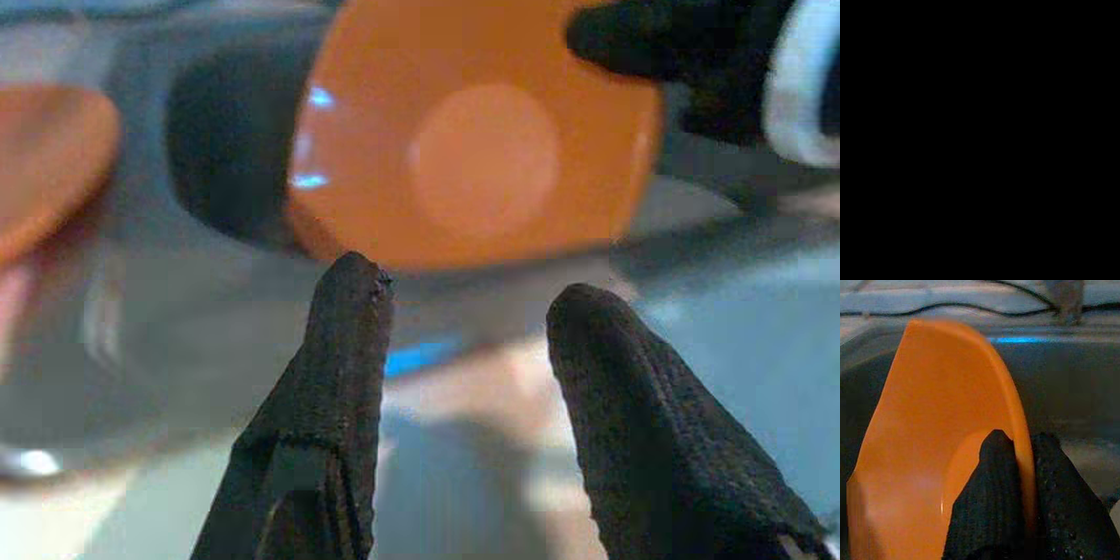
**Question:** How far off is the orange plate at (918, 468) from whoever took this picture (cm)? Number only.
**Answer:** 20.8

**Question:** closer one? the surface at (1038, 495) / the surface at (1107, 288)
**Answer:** surface at (1038, 495)

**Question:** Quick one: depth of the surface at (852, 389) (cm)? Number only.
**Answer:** 30.6

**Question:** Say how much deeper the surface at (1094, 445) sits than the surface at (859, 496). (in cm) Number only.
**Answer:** 16.3

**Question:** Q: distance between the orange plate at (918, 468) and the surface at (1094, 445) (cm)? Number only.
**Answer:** 27.9

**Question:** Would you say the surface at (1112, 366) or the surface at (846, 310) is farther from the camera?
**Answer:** surface at (846, 310)

